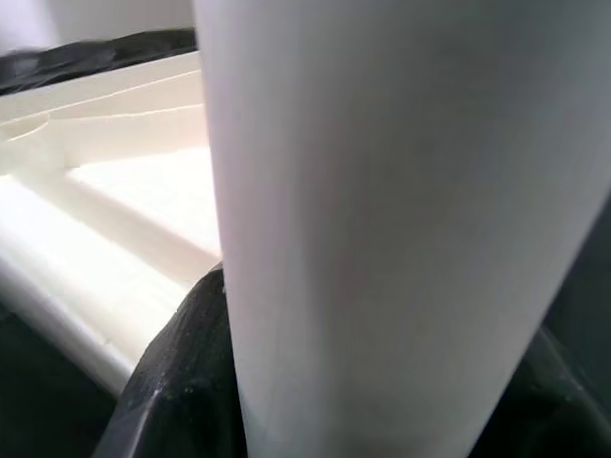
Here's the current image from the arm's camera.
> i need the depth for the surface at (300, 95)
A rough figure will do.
5 cm
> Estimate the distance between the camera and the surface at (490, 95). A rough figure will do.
4 cm
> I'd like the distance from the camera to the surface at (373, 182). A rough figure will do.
5 cm
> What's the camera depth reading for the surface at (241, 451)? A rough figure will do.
6 cm
